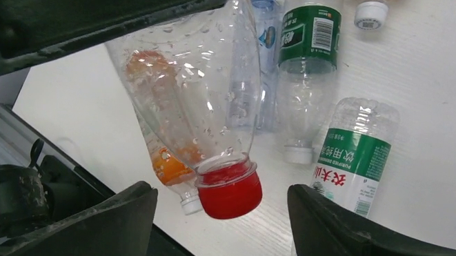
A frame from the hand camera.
In a re-render with exponential distance fog, which would show stronger contrast, the orange bottle at 372,14 or the red cap at 230,199? the red cap
To get the orange bottle at 372,14 closer to the gripper, should someone slide it right or left in the camera image? left
Cropping away the half of the image without the orange bottle at 372,14, which half would be kept, right or left? right
If a robot cleared objects in order of distance from the camera, farthest first, would the orange bottle at 372,14 be cleared before the red cap at 230,199? yes
